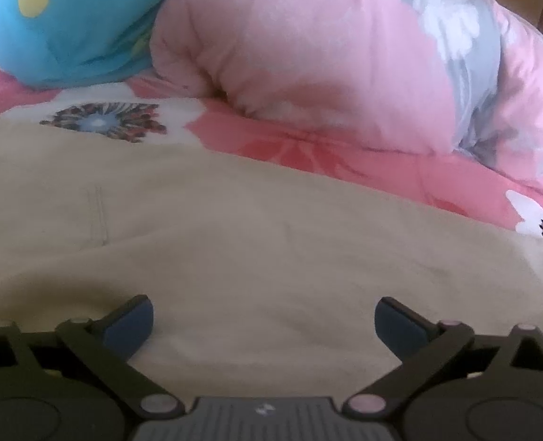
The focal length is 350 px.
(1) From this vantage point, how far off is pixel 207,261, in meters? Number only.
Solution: 0.19
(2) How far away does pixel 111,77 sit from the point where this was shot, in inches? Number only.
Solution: 15
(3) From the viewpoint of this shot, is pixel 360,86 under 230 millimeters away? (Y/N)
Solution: N
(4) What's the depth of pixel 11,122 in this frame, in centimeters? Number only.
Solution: 24
